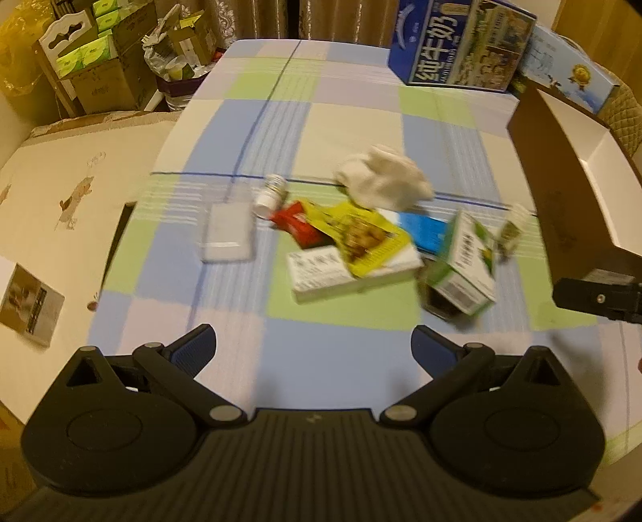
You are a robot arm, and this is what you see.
Starting from the centre of the picture, which direction leads toward the green-and-white medicine box at <462, 265>, left or right?
Right
Looking through the camera, which side of the small white bottle at <270, 196> does the crumpled white tissue not sit on, right or left?
Left
After a left-right flip of the image, is the small white bottle at <270, 196> to the right or left of the crumpled white tissue?
Right
